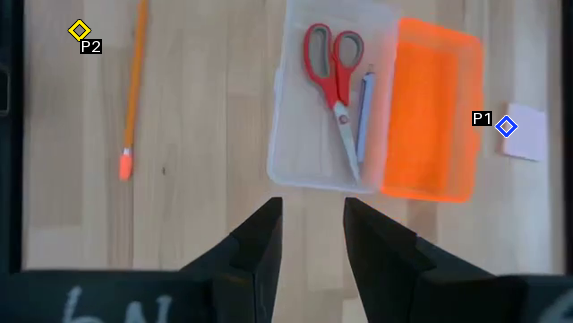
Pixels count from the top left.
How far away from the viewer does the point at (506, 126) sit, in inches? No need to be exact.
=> 17 inches
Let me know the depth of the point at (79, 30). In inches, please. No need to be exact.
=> 11 inches
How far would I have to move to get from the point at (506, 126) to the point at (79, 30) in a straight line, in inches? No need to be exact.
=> 22 inches
